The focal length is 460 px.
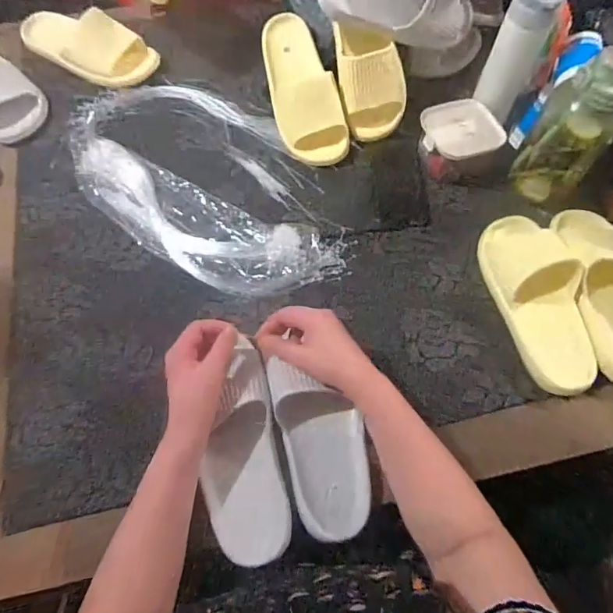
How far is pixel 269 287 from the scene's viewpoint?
0.64 metres

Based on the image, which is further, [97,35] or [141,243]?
[97,35]

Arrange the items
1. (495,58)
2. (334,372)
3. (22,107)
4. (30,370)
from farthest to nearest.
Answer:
(22,107) → (495,58) → (30,370) → (334,372)

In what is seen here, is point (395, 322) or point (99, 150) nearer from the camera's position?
point (395, 322)

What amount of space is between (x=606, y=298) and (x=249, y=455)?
507mm

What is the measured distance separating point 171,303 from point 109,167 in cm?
24.3

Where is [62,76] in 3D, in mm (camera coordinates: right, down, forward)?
(-420, -395, 792)

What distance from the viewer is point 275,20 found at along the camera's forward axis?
2.444ft

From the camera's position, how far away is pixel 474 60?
0.80 meters

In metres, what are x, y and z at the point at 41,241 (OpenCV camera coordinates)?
(-0.388, -0.095, 0.674)

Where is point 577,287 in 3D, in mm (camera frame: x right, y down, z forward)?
(361, -25, 612)

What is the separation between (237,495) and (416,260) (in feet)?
1.31

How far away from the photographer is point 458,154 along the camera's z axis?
2.252ft

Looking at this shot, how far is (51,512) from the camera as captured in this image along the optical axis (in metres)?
0.51

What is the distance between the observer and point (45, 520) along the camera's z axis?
50.8 cm

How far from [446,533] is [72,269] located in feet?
1.91

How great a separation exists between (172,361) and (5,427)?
0.832 ft

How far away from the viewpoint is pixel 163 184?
710 millimetres

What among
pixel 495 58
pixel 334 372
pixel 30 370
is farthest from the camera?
pixel 495 58

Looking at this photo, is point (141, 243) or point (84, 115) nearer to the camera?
point (141, 243)

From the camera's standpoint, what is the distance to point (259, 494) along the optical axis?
1.686ft

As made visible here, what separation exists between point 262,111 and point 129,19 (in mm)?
303

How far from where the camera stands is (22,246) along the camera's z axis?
26.52 inches
